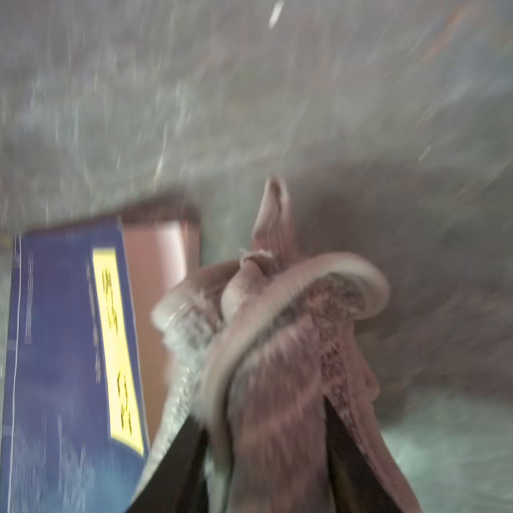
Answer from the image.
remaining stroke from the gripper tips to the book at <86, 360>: 6.0 centimetres
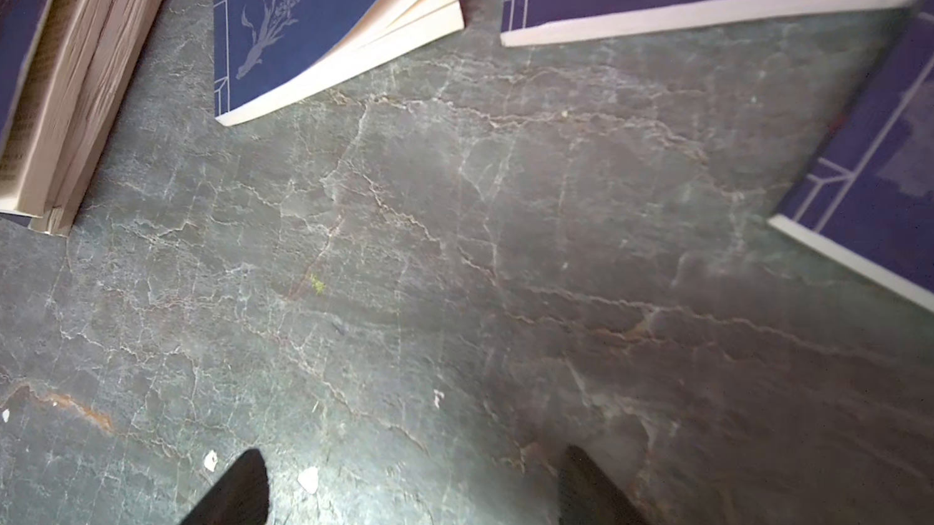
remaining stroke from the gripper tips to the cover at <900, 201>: 4.7 centimetres
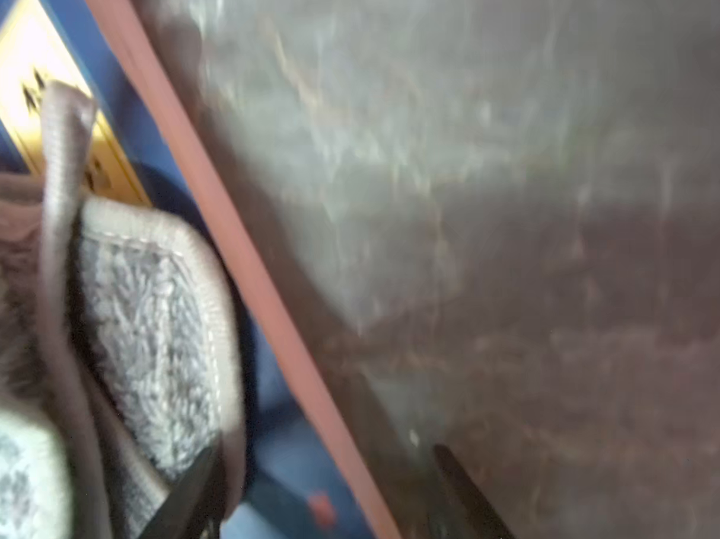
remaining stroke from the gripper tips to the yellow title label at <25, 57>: 4.8 centimetres
